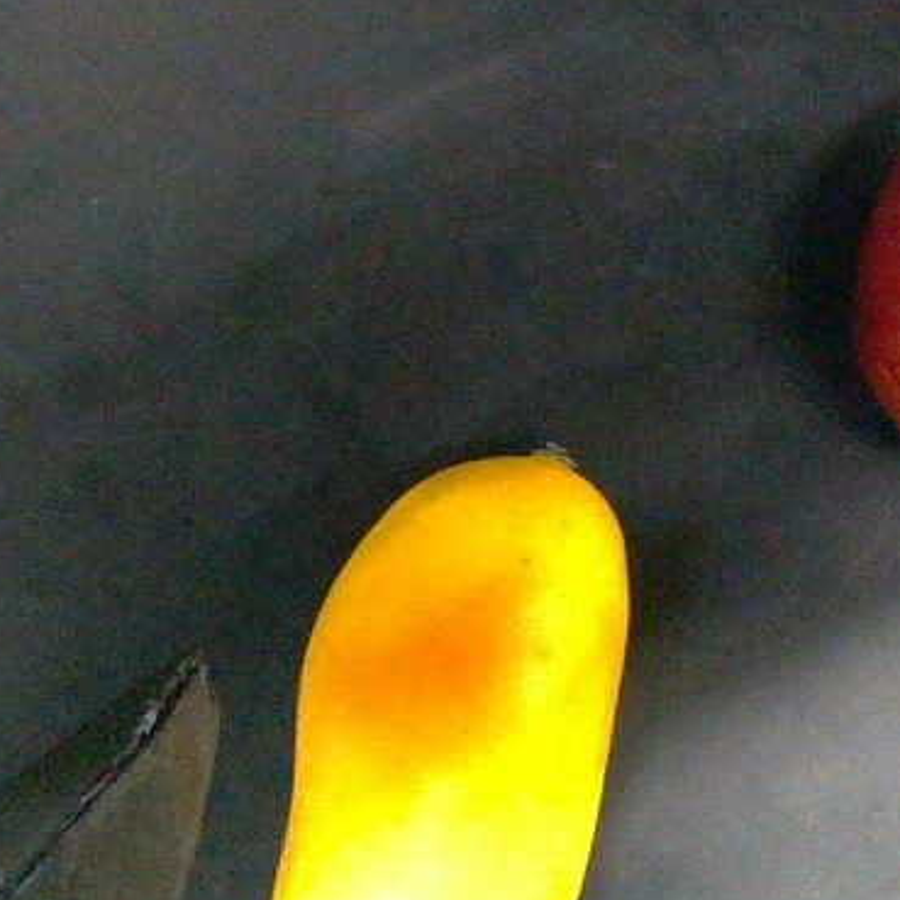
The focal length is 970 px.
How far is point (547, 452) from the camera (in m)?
0.228
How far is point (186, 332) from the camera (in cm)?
25.5
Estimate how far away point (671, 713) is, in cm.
21.2
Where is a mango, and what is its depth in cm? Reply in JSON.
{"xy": [467, 650], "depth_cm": 17.0}
